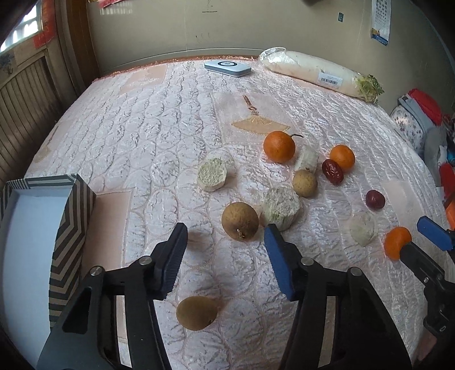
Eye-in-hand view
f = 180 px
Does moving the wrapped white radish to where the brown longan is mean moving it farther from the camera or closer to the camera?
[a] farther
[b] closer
b

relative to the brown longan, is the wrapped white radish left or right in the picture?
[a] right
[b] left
a

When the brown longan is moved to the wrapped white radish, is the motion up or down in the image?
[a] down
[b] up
b

